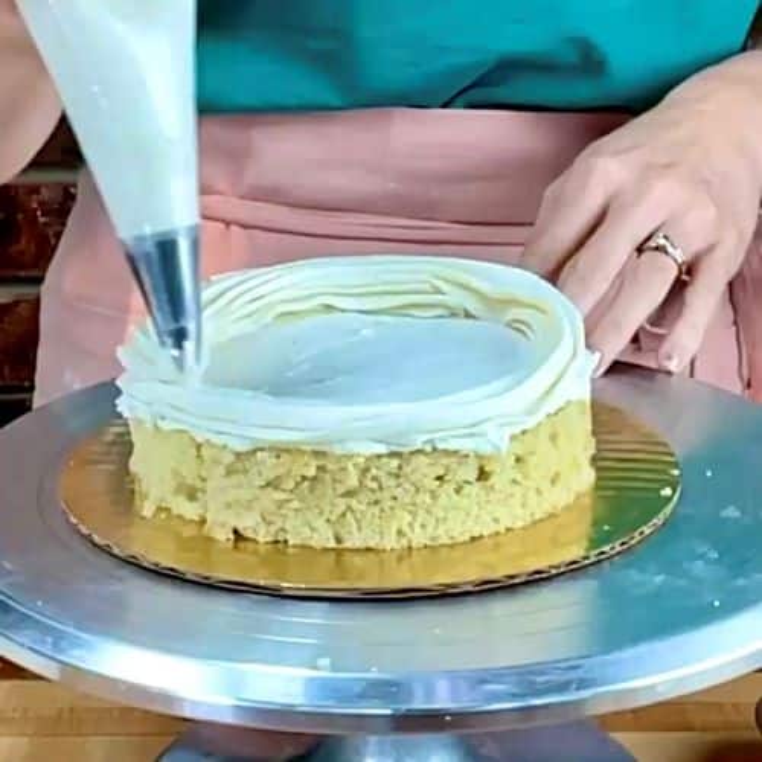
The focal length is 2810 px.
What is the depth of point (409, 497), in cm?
92.8
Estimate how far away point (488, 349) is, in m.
1.01
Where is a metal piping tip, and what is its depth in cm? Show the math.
Pixel: (171, 290)
Edges: (159, 233), (188, 372)
Span in pixels = √((188 − 159)² + (372 − 233)²) = 142 px
Actual span ≈ 4.2 cm
Distance = focal length × actual span / span in pixels = 2810 × 4.2 / 142 = 83.1 cm
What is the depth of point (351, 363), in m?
0.99
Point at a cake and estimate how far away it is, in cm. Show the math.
Pixel: (364, 407)
Edges: (131, 425), (589, 389)
Span in pixels = √((589 − 131)² + (425 − 389)²) = 459 px
Actual span ≈ 15.6 cm
Distance = focal length × actual span / span in pixels = 2810 × 15.6 / 459 = 95.5 cm
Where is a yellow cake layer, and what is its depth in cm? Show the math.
Pixel: (363, 489)
Edges: (139, 494), (592, 480)
Span in pixels = √((592 − 139)² + (494 − 480)²) = 453 px
Actual span ≈ 15.1 cm
Distance = focal length × actual span / span in pixels = 2810 × 15.1 / 453 = 93.7 cm
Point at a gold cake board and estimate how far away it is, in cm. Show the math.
Pixel: (384, 572)
Edges: (87, 535), (668, 512)
Span in pixels = √((668 − 87)² + (535 − 512)²) = 581 px
Actual span ≈ 19.3 cm
Distance = focal length × actual span / span in pixels = 2810 × 19.3 / 581 = 93.3 cm
